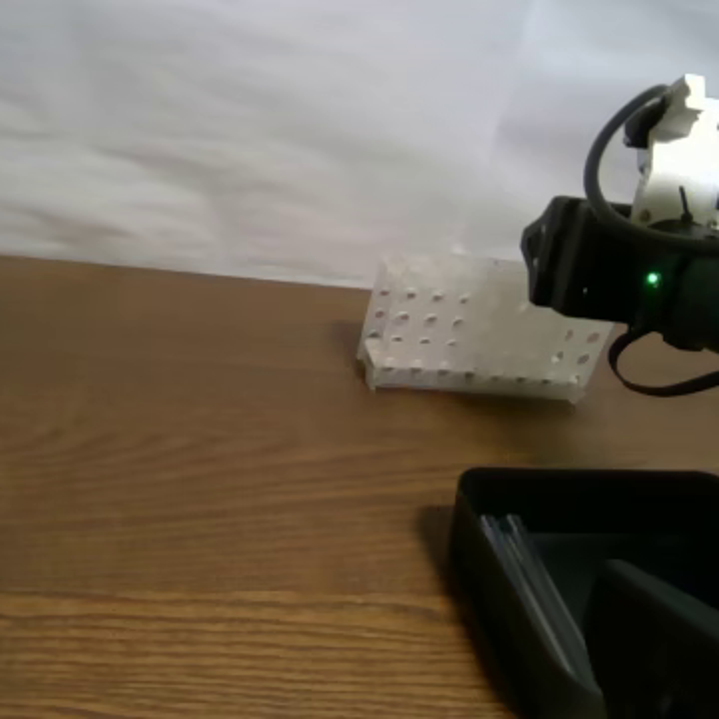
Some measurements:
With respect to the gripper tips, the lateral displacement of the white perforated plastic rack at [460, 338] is 0.12 m right.
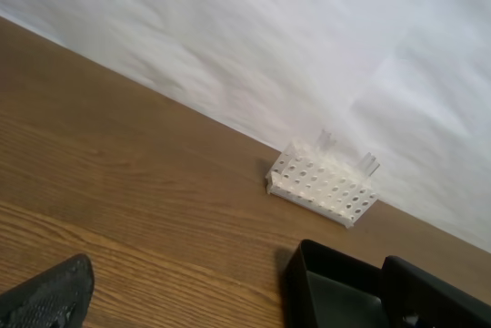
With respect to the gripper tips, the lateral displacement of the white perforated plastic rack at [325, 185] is 0.13 m right.
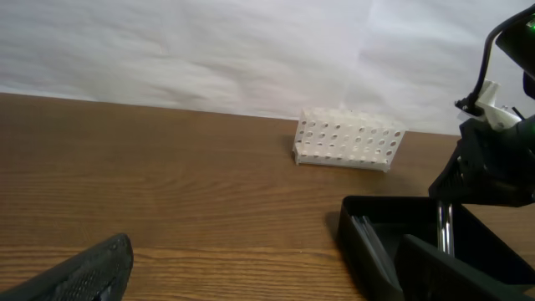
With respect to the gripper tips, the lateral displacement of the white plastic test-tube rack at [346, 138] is 0.13 m right.
